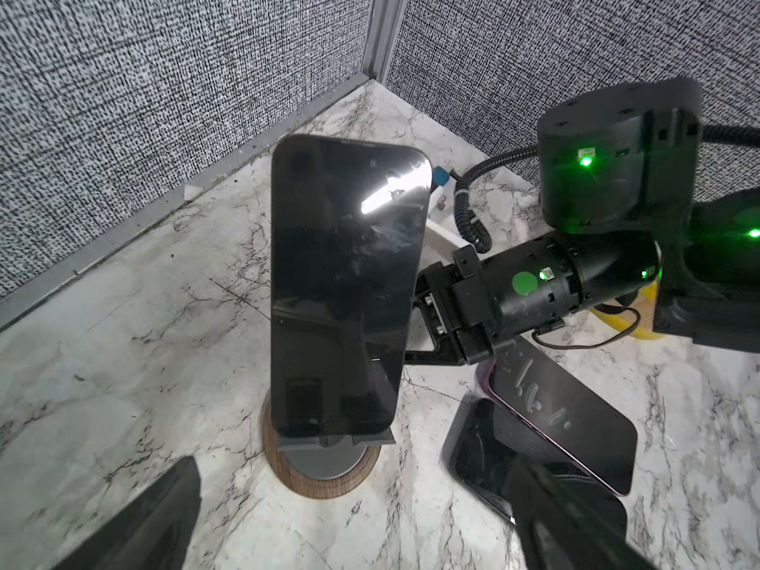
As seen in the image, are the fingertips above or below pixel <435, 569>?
above

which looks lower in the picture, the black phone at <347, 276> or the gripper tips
the gripper tips

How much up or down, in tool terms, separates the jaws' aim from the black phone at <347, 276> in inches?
1.1in up

